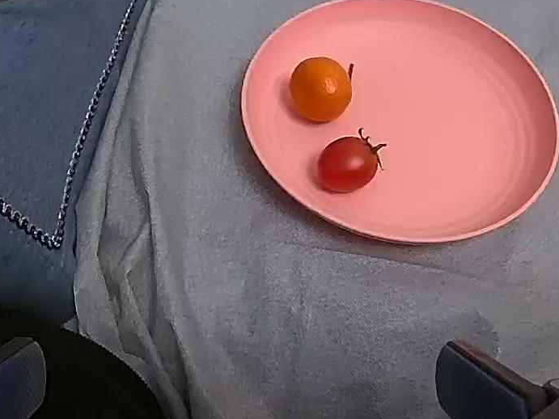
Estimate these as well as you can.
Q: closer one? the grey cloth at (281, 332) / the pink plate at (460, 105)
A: the grey cloth
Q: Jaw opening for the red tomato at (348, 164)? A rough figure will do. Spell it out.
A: three centimetres
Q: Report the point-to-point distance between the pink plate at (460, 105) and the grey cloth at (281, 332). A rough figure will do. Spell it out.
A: nineteen centimetres
